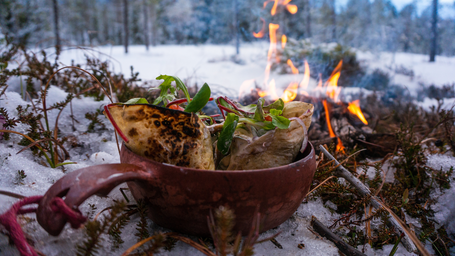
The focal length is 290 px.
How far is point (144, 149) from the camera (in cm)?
20.5
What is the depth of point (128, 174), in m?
0.180
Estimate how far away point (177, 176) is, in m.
0.186
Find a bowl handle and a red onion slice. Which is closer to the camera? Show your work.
Bowl handle: pixel (84, 190), depth: about 16.5 cm
Red onion slice: pixel (114, 122), depth: about 20.8 cm
Comparison: 16.5 < 20.8
Closer: bowl handle
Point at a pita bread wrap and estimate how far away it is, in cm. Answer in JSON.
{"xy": [165, 135], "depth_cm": 20.1}
